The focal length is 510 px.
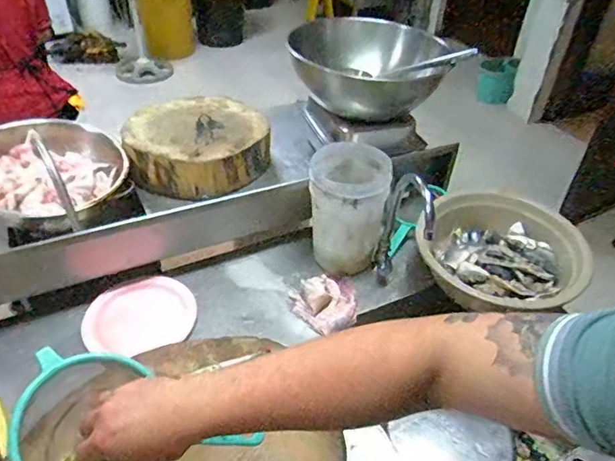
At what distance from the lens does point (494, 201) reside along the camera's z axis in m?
1.229

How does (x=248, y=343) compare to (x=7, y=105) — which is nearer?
(x=248, y=343)

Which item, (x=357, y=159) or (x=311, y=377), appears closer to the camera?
(x=311, y=377)

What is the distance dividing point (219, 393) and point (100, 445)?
0.113 meters

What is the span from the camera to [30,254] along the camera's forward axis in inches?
36.71

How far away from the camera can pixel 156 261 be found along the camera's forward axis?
3.557 feet

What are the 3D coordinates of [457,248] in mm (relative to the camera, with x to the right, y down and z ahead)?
(358, 43, 1215)

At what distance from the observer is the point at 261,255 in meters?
1.141

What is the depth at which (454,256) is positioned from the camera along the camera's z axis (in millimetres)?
1164

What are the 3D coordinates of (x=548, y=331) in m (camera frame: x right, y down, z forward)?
(0.171, 0.072, 0.362)

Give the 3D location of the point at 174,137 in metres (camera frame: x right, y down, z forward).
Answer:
(-0.331, -0.232, 1.260)

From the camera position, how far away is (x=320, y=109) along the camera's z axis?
4.368 ft

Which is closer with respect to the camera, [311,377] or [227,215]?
[311,377]

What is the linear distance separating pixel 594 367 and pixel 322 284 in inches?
28.32

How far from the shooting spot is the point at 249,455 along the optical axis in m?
0.599

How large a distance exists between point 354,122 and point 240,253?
49.2 cm

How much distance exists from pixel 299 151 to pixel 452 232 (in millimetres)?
481

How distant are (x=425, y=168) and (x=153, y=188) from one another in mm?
686

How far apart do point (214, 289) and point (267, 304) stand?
0.374ft

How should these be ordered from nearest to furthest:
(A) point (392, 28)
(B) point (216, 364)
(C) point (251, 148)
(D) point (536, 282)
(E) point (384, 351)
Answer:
1. (E) point (384, 351)
2. (B) point (216, 364)
3. (D) point (536, 282)
4. (C) point (251, 148)
5. (A) point (392, 28)

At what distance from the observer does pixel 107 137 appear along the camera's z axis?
1.267 meters

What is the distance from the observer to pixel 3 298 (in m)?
0.927

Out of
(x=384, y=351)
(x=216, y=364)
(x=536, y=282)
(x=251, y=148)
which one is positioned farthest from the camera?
(x=251, y=148)
